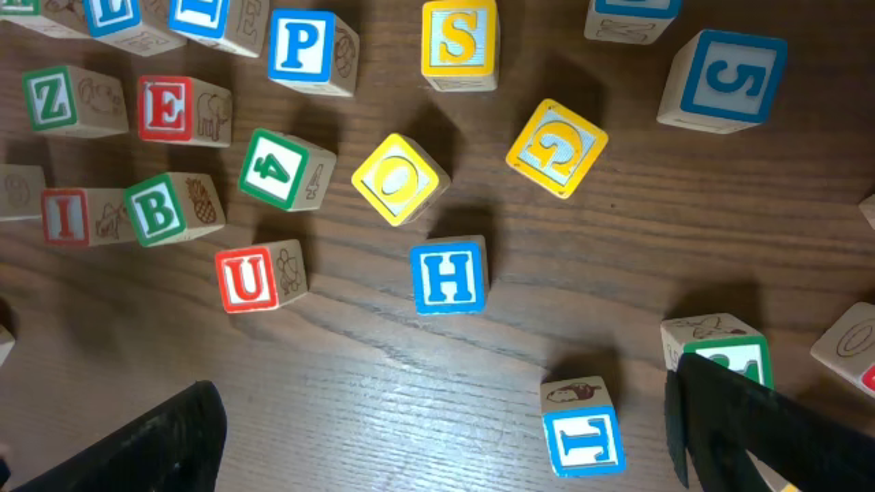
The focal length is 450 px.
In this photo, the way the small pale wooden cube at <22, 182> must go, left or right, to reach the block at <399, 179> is right.
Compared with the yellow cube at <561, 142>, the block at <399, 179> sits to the left in the photo.
